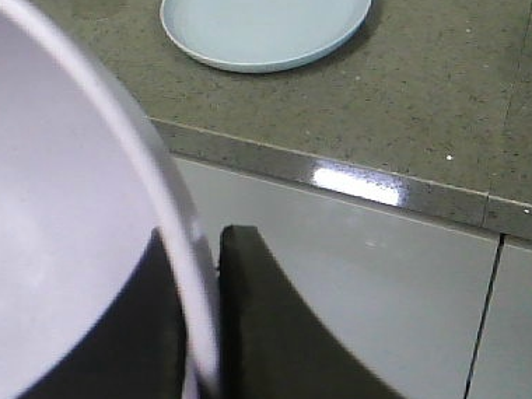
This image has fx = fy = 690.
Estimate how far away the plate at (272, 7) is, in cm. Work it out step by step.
True size ≈ 22.2 cm
Endpoints: (160, 7), (370, 7)
Size in the image = 370 - 160 = 210 px
Depth = focal length * true size / size in the image = 690 * 22.2 / 210 = 72.9 cm
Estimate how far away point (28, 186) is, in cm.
15.4
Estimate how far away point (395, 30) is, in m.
0.71
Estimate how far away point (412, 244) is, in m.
0.63
